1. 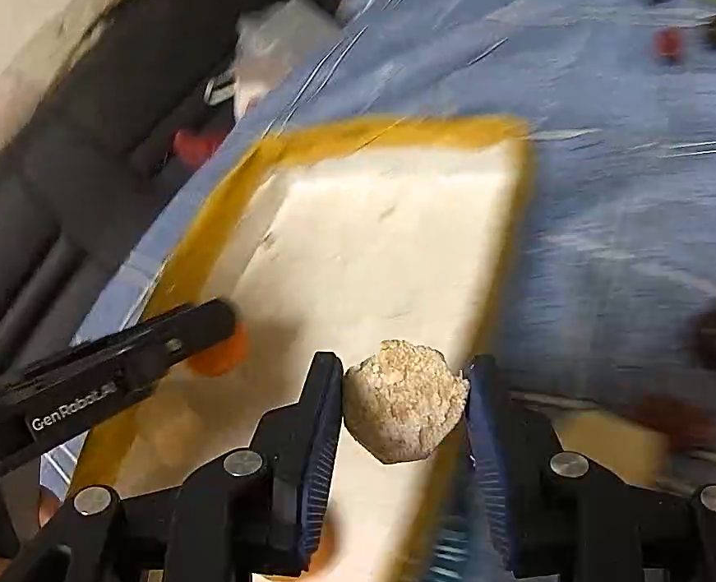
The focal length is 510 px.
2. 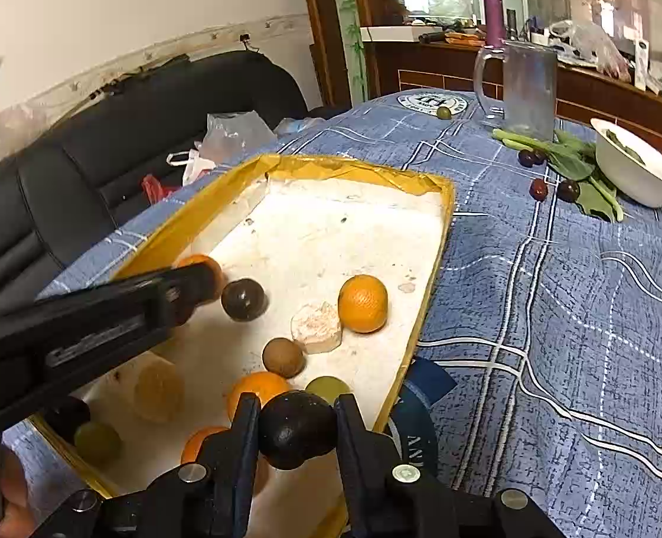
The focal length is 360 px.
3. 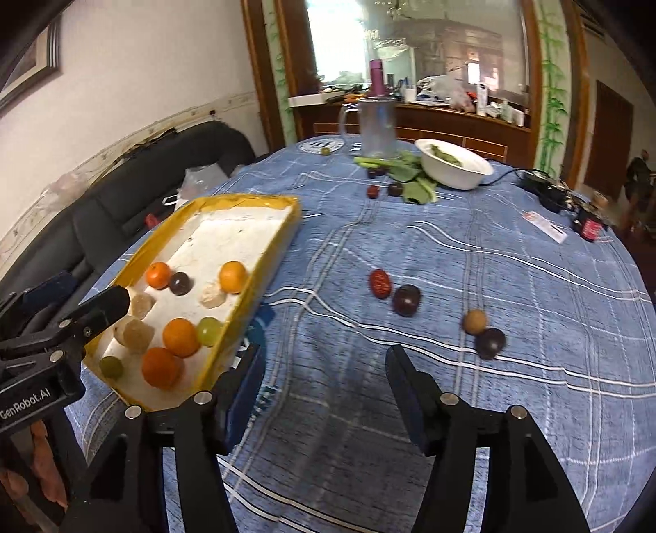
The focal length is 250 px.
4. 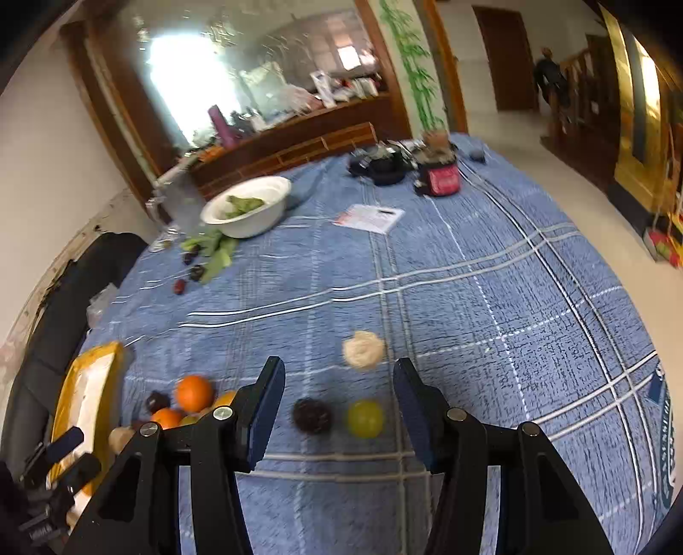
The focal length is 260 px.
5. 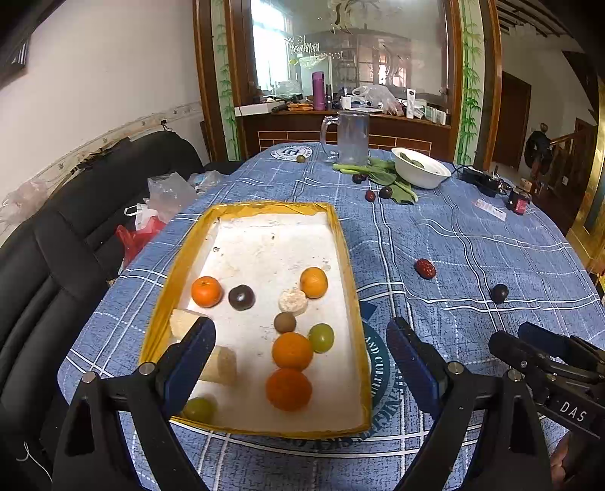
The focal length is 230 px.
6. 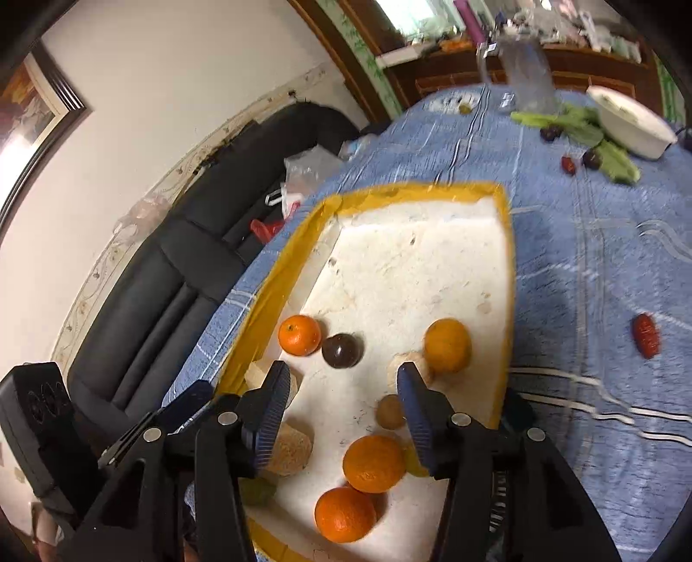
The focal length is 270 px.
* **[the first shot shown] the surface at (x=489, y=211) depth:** 0.252 m
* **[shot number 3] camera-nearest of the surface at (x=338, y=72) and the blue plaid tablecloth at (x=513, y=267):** the blue plaid tablecloth at (x=513, y=267)
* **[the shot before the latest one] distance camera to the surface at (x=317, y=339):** 0.193 m
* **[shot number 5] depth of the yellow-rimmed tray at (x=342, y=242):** 0.264 m
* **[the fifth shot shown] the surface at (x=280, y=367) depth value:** 0.176 m
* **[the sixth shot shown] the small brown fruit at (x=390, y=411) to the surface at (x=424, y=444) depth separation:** 0.068 m
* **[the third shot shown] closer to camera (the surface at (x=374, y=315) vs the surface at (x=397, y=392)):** the surface at (x=397, y=392)
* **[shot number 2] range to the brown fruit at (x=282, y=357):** 0.179 m
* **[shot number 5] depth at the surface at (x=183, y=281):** 0.245 m
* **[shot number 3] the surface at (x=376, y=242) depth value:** 0.263 m
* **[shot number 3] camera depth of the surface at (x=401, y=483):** 0.115 m
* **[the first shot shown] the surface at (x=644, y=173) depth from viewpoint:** 0.206 m
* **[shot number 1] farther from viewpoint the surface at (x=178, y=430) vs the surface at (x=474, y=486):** the surface at (x=178, y=430)
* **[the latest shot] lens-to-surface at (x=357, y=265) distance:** 0.252 m
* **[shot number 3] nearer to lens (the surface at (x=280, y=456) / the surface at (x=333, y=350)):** the surface at (x=280, y=456)
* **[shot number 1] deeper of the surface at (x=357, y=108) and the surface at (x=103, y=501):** the surface at (x=357, y=108)
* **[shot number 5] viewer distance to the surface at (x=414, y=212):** 0.369 m
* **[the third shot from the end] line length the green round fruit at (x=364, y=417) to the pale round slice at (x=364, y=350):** 0.053 m
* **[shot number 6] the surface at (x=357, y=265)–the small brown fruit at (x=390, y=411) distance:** 0.148 m
